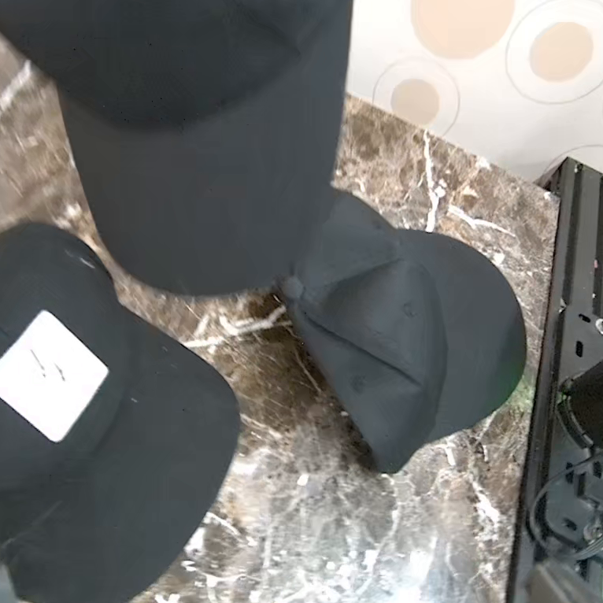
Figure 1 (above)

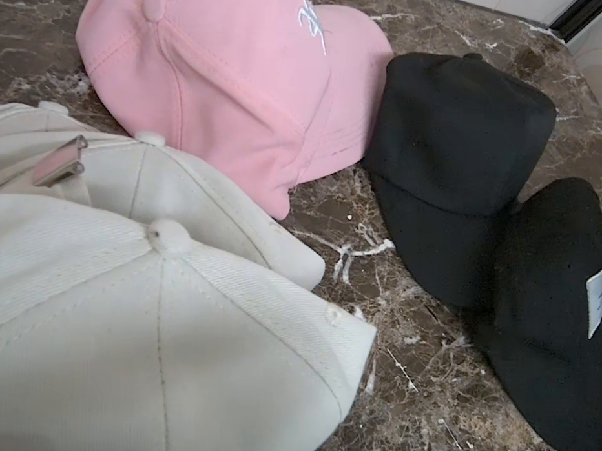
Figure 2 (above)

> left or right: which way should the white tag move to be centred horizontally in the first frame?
right
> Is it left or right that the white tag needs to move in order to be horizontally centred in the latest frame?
left
